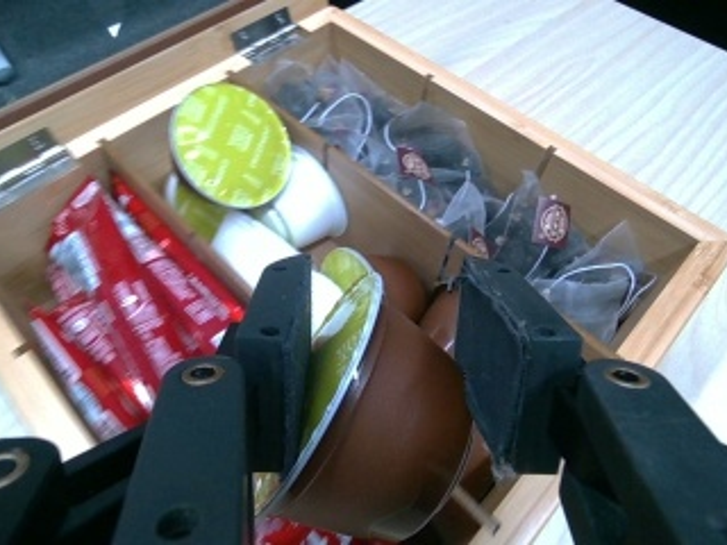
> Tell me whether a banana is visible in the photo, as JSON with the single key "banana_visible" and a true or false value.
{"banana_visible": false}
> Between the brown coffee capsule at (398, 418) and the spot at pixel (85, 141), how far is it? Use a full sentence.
Measured in 3D, the distance from the spot at pixel (85, 141) to the brown coffee capsule at (398, 418) is 19.8 centimeters.
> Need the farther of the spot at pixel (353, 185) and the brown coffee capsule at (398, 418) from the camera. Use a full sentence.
From the camera's viewpoint, the farther of the spot at pixel (353, 185) and the brown coffee capsule at (398, 418) is the spot at pixel (353, 185).
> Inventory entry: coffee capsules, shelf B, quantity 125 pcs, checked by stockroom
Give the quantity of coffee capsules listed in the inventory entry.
125 pcs
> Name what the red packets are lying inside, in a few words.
A wooden box
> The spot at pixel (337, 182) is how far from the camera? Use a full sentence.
The distance from the camera to the spot at pixel (337, 182) is 22.4 centimeters.
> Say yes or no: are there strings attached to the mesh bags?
Yes, there are
